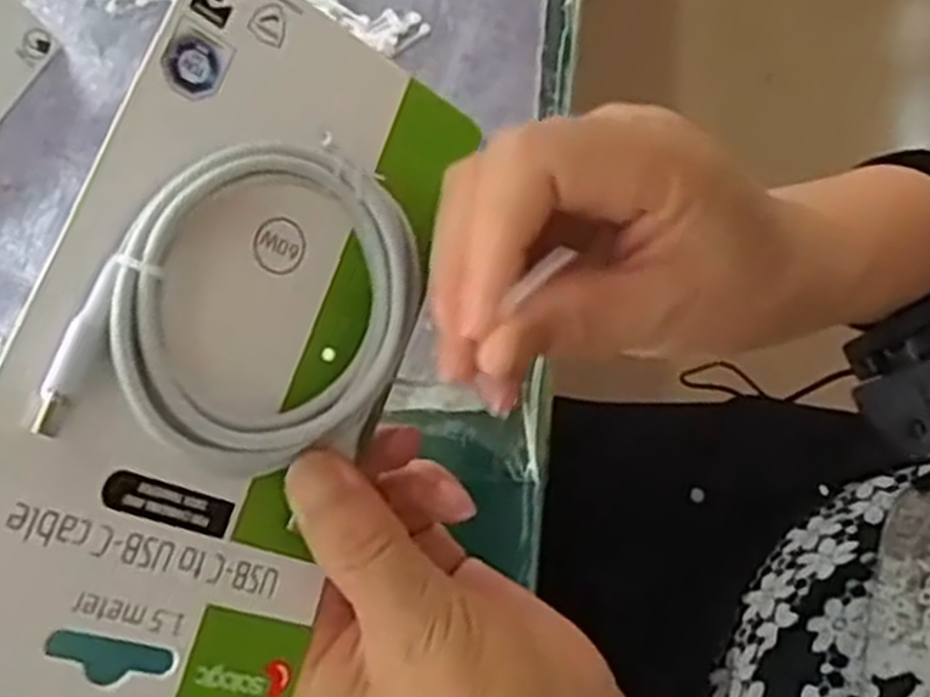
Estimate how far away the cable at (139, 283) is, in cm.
23.8
